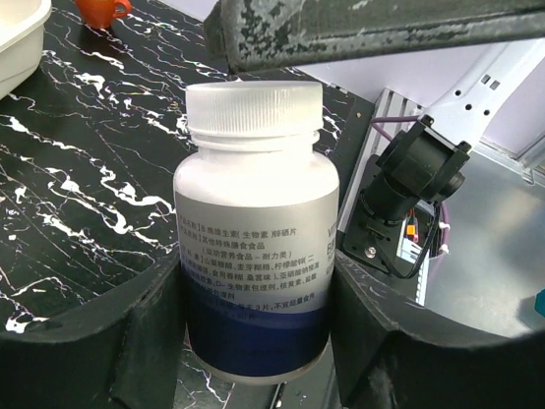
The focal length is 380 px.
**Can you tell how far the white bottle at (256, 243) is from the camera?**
3.9 inches

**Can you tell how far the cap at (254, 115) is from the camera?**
3.7 inches

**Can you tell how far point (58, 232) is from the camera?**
15.0 inches

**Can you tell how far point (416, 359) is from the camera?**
2.5 inches

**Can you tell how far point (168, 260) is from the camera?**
4.9 inches

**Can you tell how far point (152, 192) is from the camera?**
17.5 inches

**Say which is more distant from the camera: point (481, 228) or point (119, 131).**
Point (481, 228)

